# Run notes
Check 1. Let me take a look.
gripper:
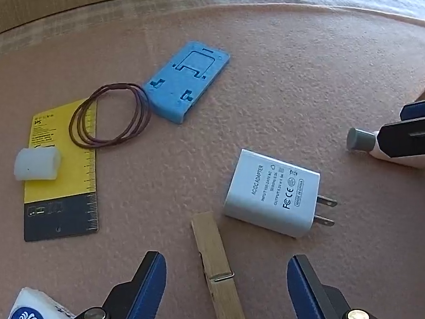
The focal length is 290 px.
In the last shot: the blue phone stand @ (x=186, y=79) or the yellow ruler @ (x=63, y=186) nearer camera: The yellow ruler
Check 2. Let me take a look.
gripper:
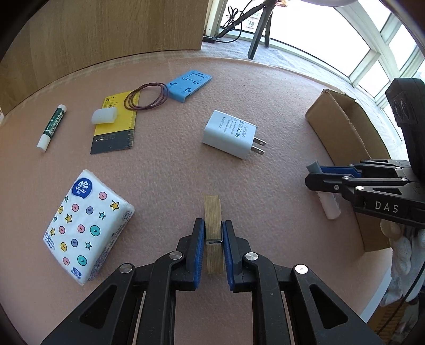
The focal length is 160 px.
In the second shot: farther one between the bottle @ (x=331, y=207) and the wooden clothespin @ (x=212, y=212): The bottle
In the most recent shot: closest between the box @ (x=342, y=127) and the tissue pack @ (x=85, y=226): The tissue pack
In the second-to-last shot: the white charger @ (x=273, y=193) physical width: 4.7 cm
